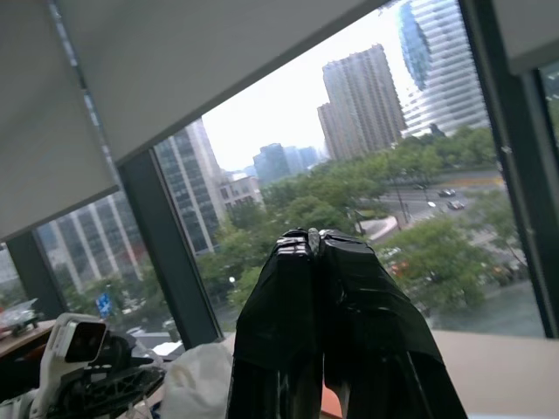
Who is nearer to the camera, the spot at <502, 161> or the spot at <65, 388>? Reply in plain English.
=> For the spot at <502, 161> versus the spot at <65, 388>, closer to the camera is the spot at <65, 388>.
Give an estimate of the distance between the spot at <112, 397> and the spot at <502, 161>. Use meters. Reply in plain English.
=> The segment joining the spot at <112, 397> and the spot at <502, 161> has a length of 0.765m.
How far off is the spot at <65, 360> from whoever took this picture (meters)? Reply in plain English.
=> Relative to the camera, the spot at <65, 360> sits at a depth of 0.292m.
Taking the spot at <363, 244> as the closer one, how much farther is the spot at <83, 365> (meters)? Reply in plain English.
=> Compared with the spot at <363, 244>, the spot at <83, 365> is farther from the lens by 0.212m.
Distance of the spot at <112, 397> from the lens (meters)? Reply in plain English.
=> Seen from the camera, the spot at <112, 397> lies at a depth of 0.291m.
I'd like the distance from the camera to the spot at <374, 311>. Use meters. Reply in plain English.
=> The spot at <374, 311> is at a depth of 0.061m.
